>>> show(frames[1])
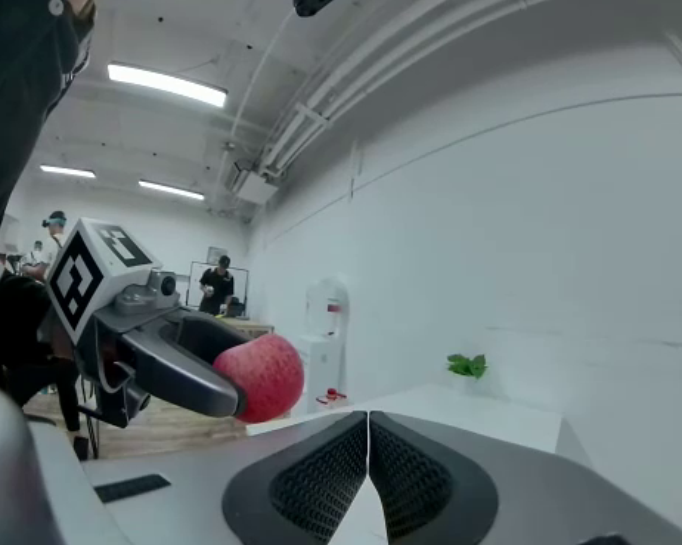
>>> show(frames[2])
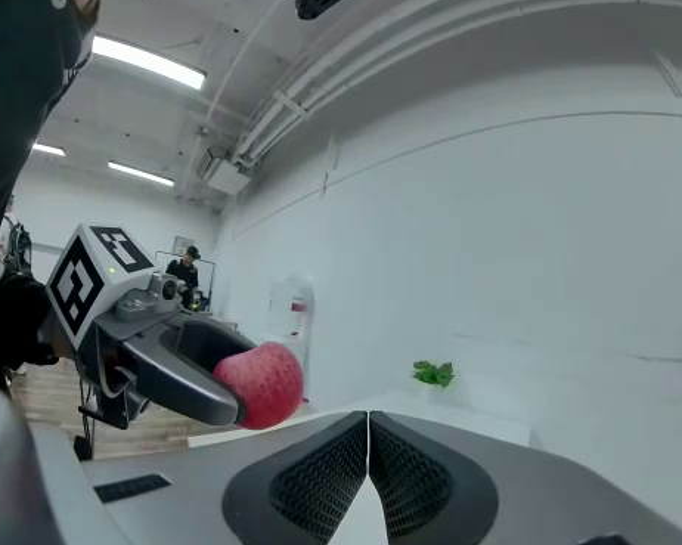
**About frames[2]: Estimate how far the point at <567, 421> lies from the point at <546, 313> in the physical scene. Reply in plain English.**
Around 0.43 metres.

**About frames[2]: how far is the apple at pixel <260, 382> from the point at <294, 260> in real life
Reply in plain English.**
Approximately 1.98 metres.

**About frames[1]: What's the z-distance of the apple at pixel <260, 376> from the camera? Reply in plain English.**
The apple at pixel <260, 376> sits about 0.14 metres away.

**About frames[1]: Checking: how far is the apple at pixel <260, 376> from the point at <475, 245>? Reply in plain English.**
~1.14 metres

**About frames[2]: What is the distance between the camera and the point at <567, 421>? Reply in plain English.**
Depth: 0.45 metres.

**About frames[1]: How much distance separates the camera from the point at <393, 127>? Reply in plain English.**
Roughly 1.76 metres from the viewpoint.

